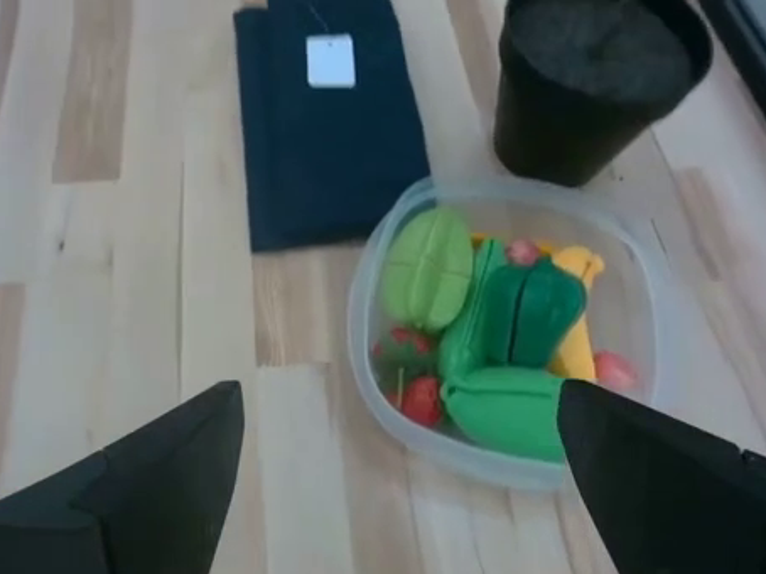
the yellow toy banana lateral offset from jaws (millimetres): 110 to the right
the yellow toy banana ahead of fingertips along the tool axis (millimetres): 174
